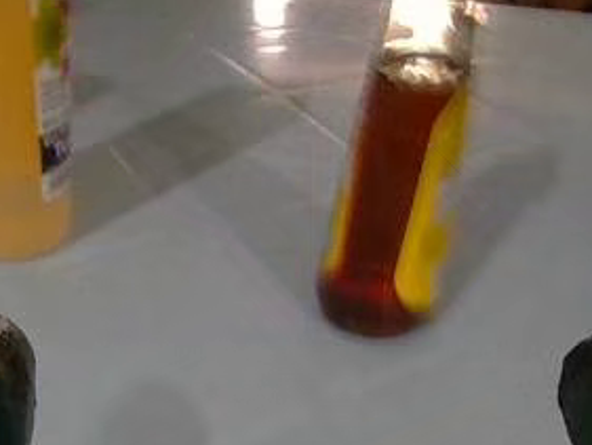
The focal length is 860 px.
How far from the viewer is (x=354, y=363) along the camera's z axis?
1.024 ft

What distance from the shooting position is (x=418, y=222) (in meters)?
0.30

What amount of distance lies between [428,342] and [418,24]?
119 mm

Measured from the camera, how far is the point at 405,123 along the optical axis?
29.1cm

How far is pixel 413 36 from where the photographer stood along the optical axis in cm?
28.8

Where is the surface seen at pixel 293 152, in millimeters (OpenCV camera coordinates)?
(-1, -38, 486)

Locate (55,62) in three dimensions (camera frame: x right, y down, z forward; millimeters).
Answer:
(-91, -61, 325)

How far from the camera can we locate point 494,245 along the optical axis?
40.9cm

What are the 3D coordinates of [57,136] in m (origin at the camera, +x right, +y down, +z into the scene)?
(-0.095, -0.034, 0.339)

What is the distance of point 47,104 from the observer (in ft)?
1.08

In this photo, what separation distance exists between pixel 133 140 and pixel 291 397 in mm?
228

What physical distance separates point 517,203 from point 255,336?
0.20m

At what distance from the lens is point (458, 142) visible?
0.30 m

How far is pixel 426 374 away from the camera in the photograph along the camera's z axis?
0.31 m

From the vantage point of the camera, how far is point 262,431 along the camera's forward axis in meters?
0.27

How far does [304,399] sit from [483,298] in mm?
110

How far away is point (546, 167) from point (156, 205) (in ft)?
0.77

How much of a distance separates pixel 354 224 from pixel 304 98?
27.0 cm
